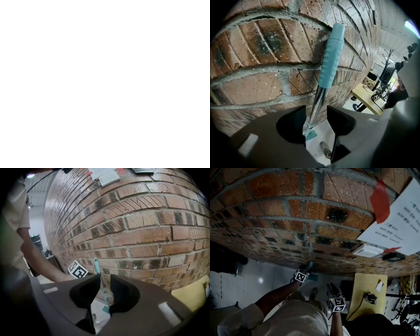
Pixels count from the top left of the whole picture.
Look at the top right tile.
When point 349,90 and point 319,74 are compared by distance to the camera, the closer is point 319,74.
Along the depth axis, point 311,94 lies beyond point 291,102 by 0.9 inches.
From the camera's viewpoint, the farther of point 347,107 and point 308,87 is point 347,107.
